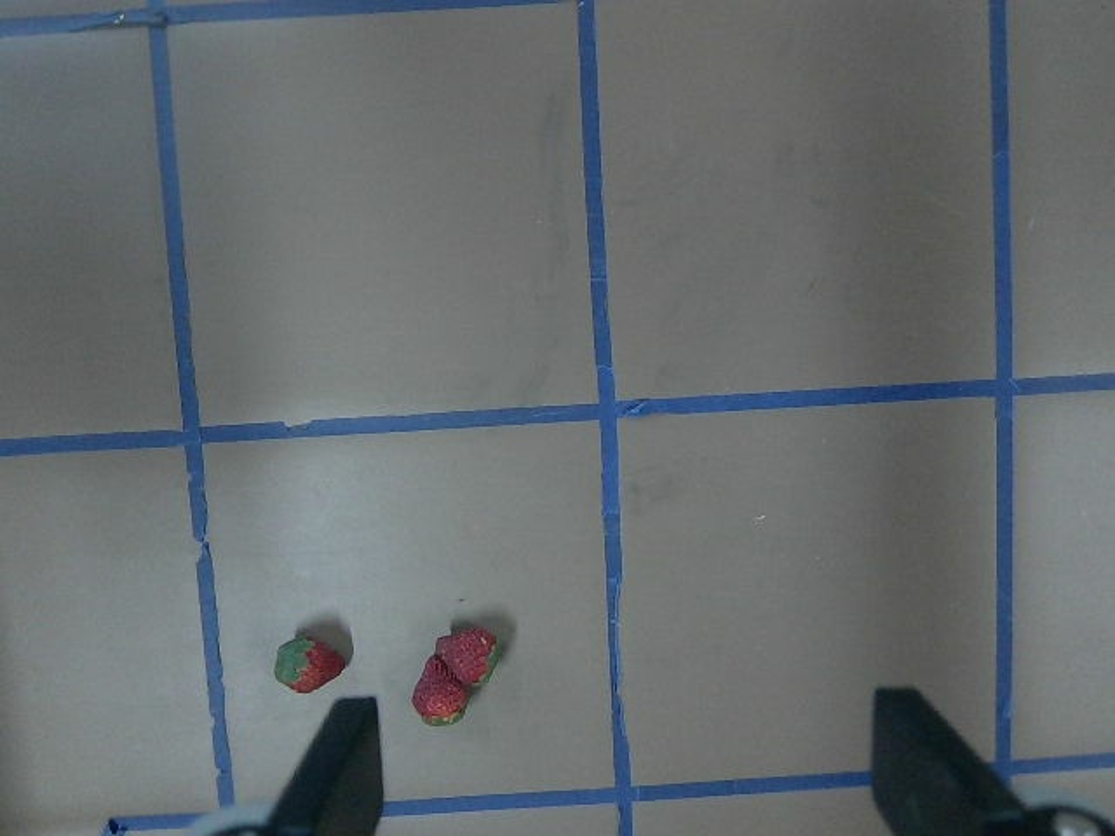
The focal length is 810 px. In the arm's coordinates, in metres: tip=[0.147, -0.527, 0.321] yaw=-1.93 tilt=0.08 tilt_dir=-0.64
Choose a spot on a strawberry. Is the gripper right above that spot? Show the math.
Strawberry: at (439, 697)
Spot straight below the gripper: (574, 504)
Offset right in the picture ≈ -0.081 m
Offset up in the picture ≈ -0.106 m
Picture right, in the arm's axes = (cos(yaw), sin(yaw)) = (cos(-1.93), sin(-1.93)) = (-0.352, -0.936)
Picture up, in the arm's axes = (-sin(yaw), cos(yaw)) = (0.936, -0.352)
Move = offset right × picture right + offset up × picture up = -0.081 × (-0.352, -0.936) + (-0.106) × (0.936, -0.352) = (-0.071, 0.113) m
Target = tip + move = (0.147, -0.527) + (-0.071, 0.113) = (0.076, -0.414) m
Distance to move = √((-0.071)² + 0.113²) = 0.133 m
Lined up (within 0.02 m)? 0.133 ≥ 0.02, so no
